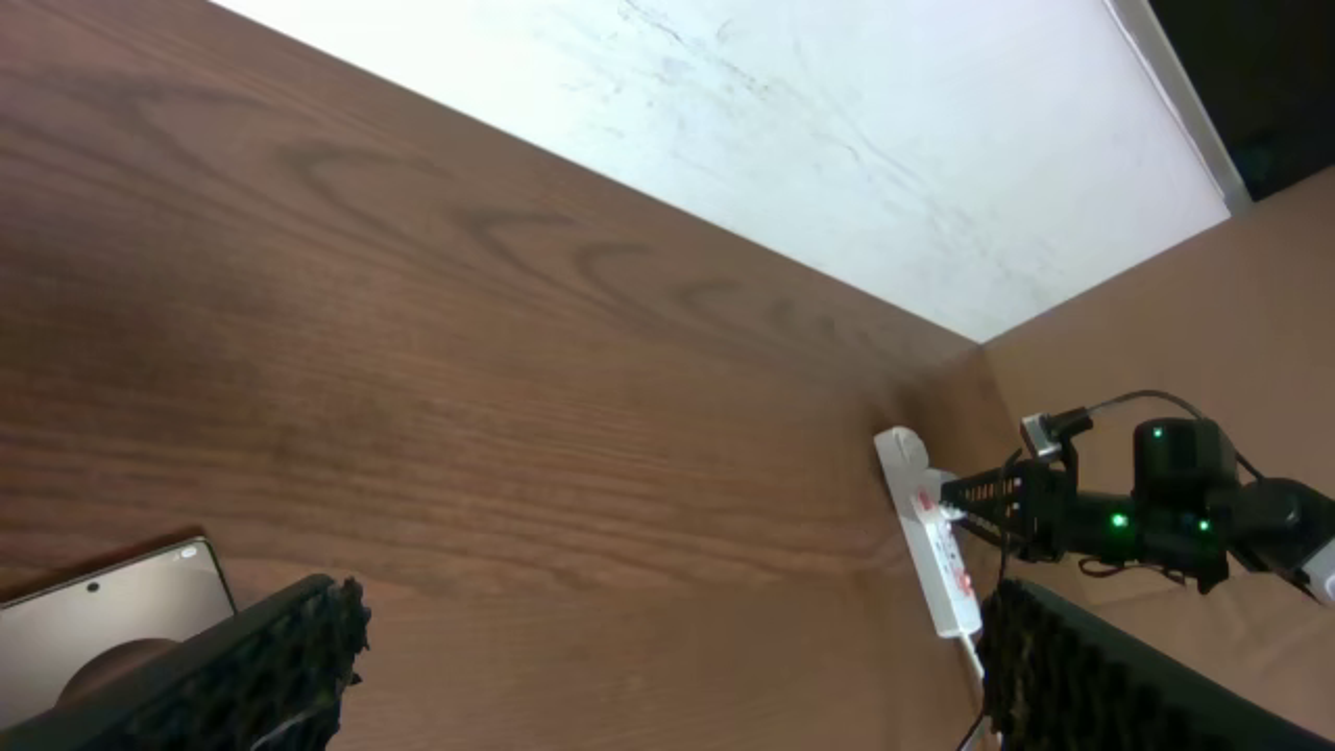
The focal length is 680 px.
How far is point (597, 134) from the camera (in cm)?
55.7
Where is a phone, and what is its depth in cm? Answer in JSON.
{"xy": [86, 628], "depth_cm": 24.0}
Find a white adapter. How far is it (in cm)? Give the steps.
Position in the image: (914, 480)
Opposite edges: (903, 427), (969, 632)
Span in pixels = sqrt((969 - 903)^2 + (632 - 427)^2) = 215 px
True span ≈ 20.3 cm
Distance = focal length * true span / span in pixels = 680 * 20.3 / 215 = 64.2 cm
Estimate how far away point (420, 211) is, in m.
0.439
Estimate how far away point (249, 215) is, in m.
0.358
